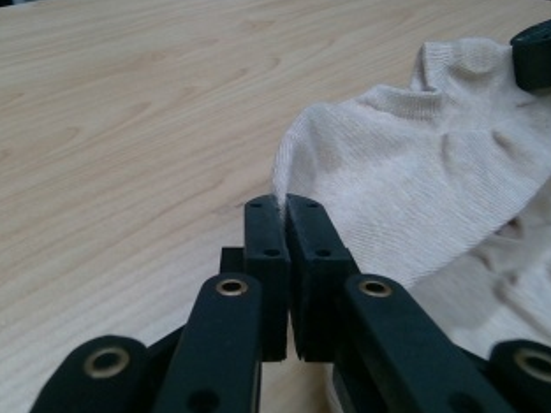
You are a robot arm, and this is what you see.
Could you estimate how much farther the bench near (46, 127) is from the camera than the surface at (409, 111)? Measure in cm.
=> Roughly 5.8 centimeters
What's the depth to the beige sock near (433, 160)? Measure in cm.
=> Roughly 15.5 centimeters
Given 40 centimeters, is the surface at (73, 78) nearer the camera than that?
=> Yes
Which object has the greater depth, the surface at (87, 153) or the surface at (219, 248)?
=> The surface at (87, 153)
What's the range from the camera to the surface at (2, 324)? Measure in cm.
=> Roughly 14.6 centimeters
